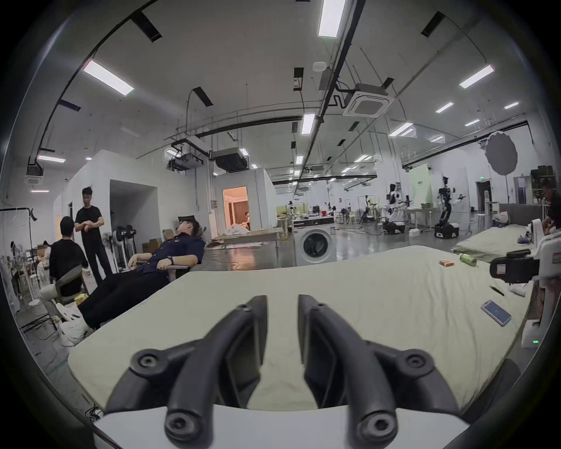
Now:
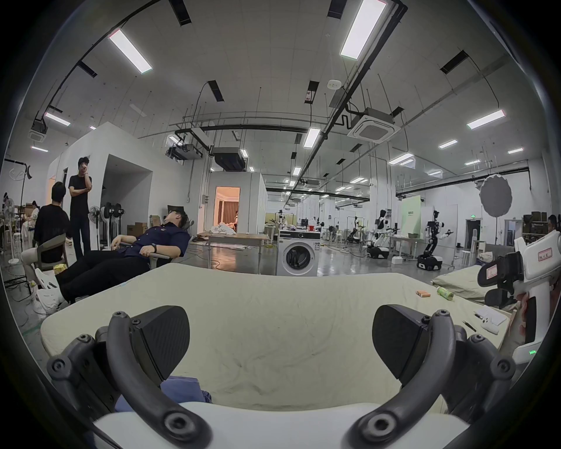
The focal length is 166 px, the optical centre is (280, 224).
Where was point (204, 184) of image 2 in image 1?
[210, 190]
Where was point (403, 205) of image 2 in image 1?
[411, 176]
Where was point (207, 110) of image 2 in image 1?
[198, 117]
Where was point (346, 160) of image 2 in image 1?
[346, 140]
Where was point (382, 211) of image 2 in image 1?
[392, 186]
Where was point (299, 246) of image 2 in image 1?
[315, 233]
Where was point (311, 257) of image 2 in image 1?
[329, 242]
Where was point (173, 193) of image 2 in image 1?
[181, 204]
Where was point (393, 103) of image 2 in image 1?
[382, 74]
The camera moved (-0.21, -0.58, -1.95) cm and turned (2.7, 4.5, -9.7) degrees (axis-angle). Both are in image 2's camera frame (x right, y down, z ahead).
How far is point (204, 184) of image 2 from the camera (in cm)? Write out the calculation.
Match in image 1: (210, 190)
Lens distortion: too large to triangulate
Depth ≈ 663.9 cm
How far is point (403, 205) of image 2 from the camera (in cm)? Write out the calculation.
Match in image 1: (411, 176)
Lens distortion: too large to triangulate
Depth ≈ 506.0 cm
